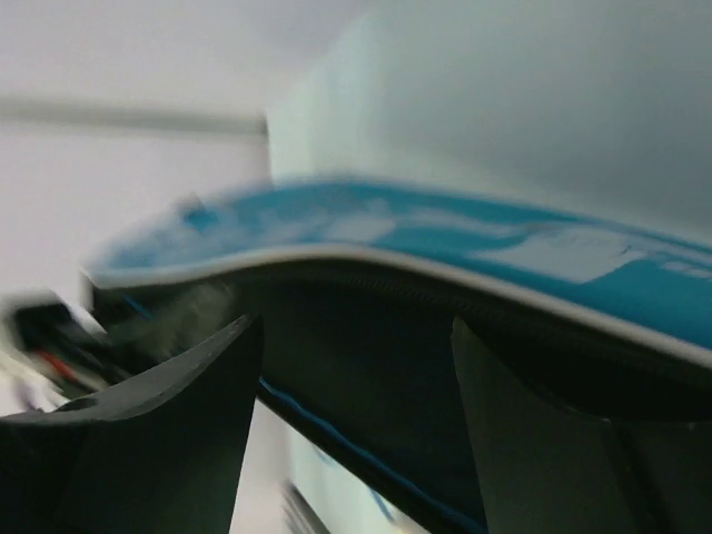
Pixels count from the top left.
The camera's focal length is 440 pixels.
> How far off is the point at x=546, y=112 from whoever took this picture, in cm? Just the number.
26.1
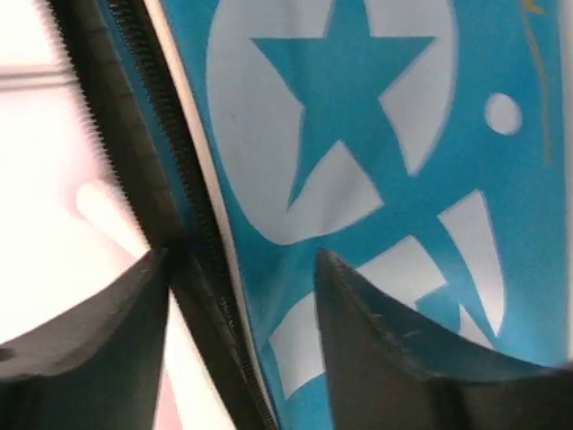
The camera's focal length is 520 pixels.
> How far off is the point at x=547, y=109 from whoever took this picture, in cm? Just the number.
23.9
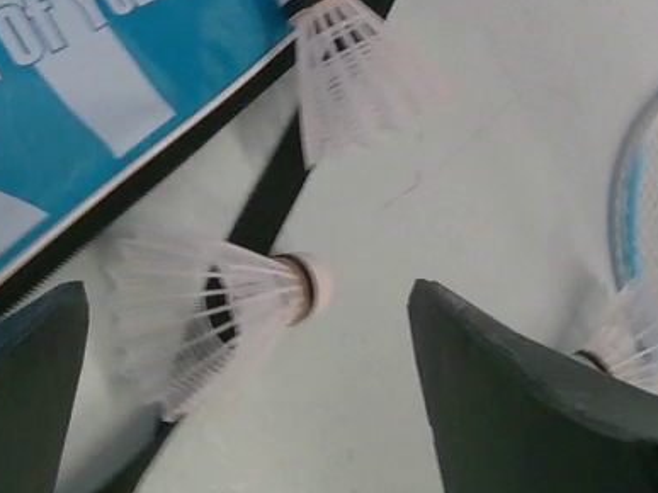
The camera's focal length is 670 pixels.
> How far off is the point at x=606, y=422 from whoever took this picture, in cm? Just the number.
7.9
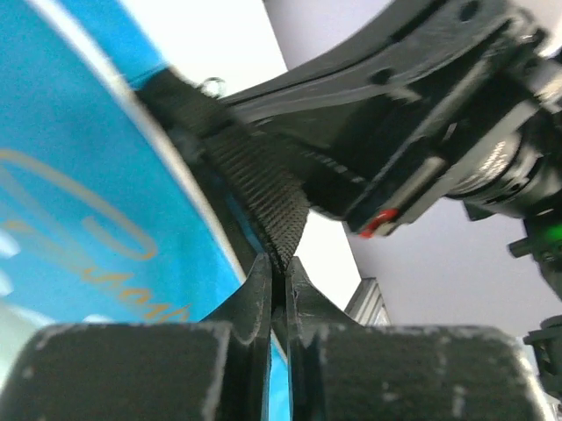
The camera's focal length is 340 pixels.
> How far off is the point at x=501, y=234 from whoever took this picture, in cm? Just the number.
70.9
